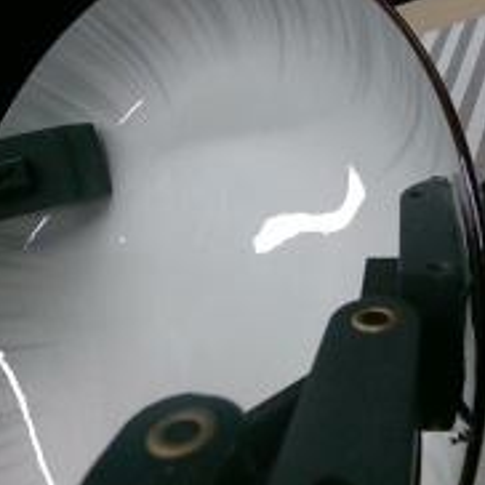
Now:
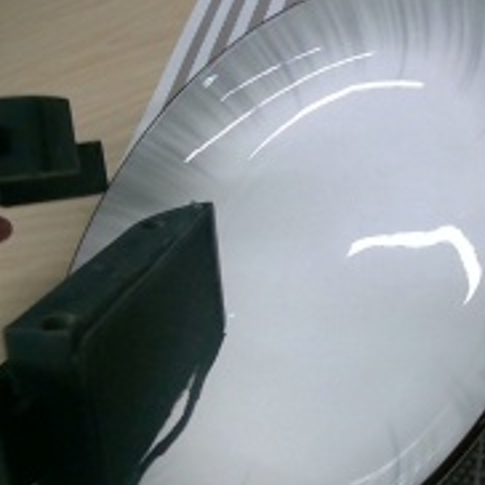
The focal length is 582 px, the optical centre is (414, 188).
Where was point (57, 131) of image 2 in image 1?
moved
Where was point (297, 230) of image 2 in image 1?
out of view
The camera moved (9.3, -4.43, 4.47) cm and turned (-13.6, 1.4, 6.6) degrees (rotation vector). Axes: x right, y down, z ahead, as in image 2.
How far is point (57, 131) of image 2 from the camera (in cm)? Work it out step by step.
In image 1: it moved, so can't triangulate
Depth by eye ≈ 17.1 cm
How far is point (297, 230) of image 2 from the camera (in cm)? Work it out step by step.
In image 1: out of view, so can't triangulate
Depth by eye ≈ 20.6 cm
